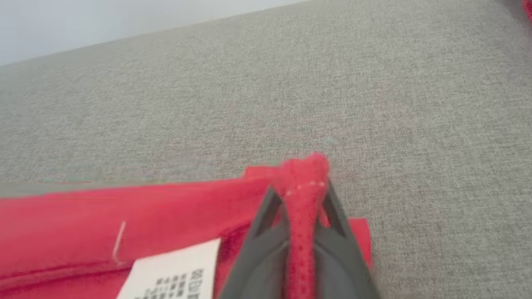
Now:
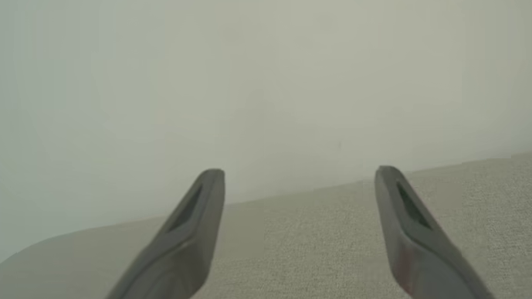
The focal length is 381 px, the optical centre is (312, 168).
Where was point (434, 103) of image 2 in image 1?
out of view
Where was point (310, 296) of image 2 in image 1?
[99, 139]
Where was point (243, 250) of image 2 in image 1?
[42, 93]
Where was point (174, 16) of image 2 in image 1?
out of view
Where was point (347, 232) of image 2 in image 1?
[172, 66]
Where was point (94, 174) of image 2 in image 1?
out of view
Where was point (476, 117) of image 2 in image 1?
out of view
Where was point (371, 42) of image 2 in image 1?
out of view
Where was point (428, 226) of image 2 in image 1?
on the gripper
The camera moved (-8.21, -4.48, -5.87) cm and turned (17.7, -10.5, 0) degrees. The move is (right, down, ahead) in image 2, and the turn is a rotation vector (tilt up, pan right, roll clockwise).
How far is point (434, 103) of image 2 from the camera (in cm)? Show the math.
In image 1: out of view, so can't triangulate
Depth by eye ≈ 55.5 cm
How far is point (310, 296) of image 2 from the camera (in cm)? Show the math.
In image 1: (99, 139)
Lens distortion: small
Without the rotation = (99, 139) rotated by (-17.7, 10.5, 0) degrees = (180, 256)
Parallax in x = 180 - 310 = -130 px
Pixels from centre = 180 - 312 = -132 px
Depth = (focal length · move right - pixels from centre · move ahead) / parallax = (381 · (-8.21) - (-132) · (-5.87)) / (-130) = (-3128.01 - 774.84) / (-130) = -3902.85 / (-130) = 30.0 cm
